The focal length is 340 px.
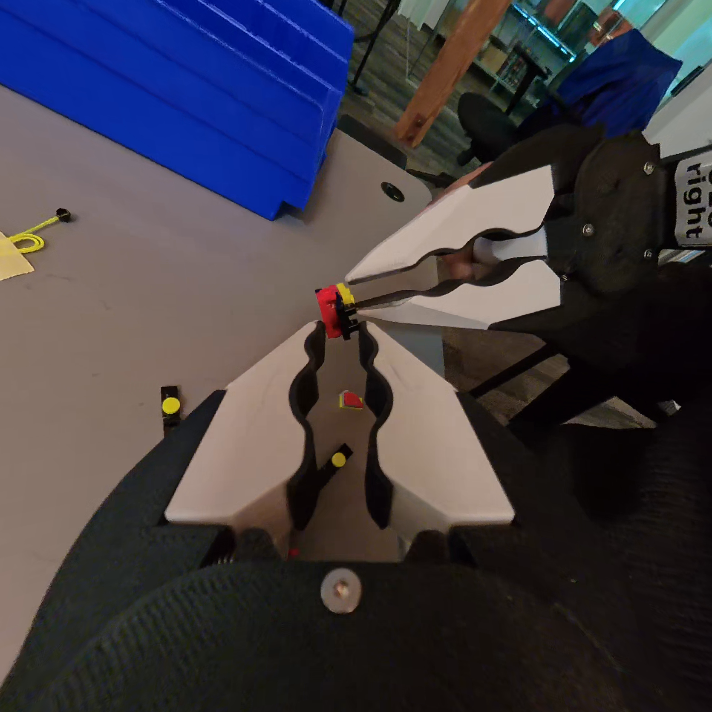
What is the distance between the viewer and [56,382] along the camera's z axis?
0.517 feet

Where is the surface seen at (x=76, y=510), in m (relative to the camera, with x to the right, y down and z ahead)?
(-0.116, 0.064, 0.139)

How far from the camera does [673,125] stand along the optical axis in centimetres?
212.9

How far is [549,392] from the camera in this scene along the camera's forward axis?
45.4cm

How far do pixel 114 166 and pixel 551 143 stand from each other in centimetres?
27.3

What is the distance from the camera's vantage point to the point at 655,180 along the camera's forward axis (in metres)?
0.168

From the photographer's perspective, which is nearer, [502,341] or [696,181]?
[696,181]

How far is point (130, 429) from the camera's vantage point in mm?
163

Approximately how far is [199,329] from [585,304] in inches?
8.43

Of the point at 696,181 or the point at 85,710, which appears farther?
the point at 696,181

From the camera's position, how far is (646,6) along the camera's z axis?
12.562 ft

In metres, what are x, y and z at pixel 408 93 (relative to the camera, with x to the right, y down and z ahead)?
(0.483, -2.418, 3.181)

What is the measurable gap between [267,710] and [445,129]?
385.0cm

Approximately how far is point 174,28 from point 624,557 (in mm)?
372

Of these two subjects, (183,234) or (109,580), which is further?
(183,234)

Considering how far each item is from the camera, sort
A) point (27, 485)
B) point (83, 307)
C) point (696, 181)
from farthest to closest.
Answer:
1. point (83, 307)
2. point (696, 181)
3. point (27, 485)

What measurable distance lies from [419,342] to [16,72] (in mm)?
336

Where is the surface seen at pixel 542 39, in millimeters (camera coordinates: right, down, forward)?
(2420, -4119, 4534)

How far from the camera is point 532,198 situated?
0.155 m

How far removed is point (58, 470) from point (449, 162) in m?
3.141

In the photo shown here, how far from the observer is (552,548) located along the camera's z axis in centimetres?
6.0

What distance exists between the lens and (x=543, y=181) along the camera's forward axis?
0.155 metres

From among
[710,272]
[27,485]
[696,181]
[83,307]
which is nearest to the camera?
[27,485]
